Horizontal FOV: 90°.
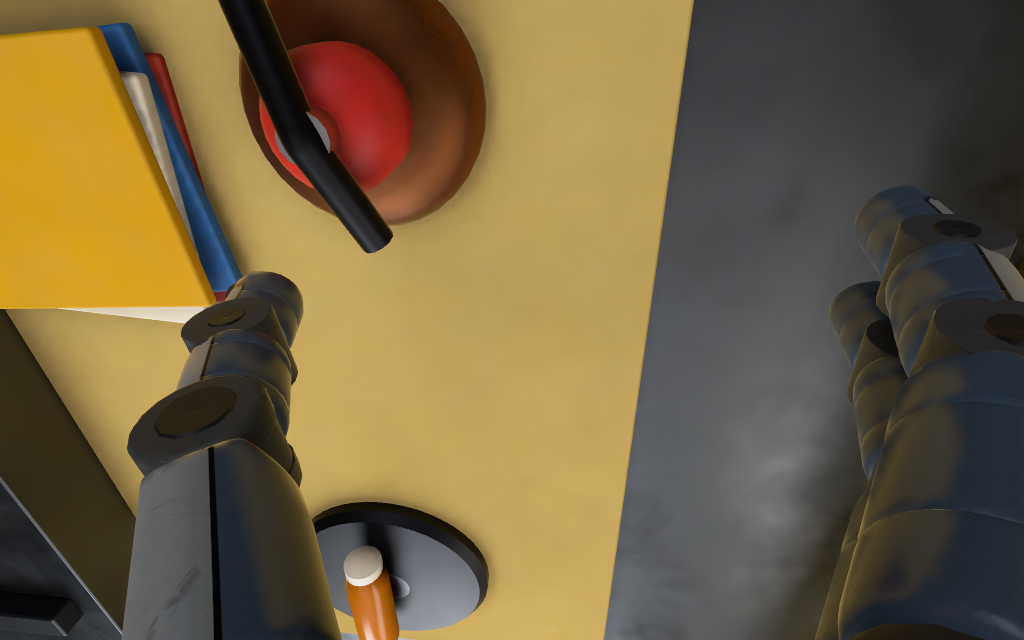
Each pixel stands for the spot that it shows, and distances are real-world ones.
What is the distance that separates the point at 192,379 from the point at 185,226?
0.209 metres

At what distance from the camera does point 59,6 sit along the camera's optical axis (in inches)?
9.01

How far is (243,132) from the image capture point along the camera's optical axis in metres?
0.250

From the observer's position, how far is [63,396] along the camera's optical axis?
0.364 meters

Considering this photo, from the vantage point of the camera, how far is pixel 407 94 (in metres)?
0.208

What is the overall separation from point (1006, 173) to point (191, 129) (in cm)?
37.8

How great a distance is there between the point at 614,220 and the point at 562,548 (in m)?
0.266

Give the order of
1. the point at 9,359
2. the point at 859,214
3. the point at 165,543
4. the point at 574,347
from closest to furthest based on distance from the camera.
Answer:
1. the point at 165,543
2. the point at 859,214
3. the point at 574,347
4. the point at 9,359

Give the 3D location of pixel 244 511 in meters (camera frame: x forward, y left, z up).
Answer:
(0.065, 0.034, -0.024)

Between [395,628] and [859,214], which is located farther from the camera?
[395,628]

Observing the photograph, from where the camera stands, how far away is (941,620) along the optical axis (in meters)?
0.039

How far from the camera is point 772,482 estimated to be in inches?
13.46

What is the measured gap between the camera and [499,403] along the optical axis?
32.5cm

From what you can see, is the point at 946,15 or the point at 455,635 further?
the point at 455,635

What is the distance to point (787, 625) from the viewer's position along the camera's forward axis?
1.395 ft

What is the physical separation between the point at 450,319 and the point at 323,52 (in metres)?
0.150

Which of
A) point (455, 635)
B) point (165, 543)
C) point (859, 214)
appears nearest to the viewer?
point (165, 543)

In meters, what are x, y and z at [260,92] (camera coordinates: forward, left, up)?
(0.172, 0.084, 0.076)

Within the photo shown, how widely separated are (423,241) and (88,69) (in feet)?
0.508

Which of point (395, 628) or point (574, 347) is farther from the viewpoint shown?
point (395, 628)

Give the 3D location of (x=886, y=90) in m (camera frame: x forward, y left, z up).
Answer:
(0.216, -0.157, 0.096)

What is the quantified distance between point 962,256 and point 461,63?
185 mm

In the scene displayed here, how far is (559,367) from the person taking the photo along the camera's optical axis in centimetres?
30.5
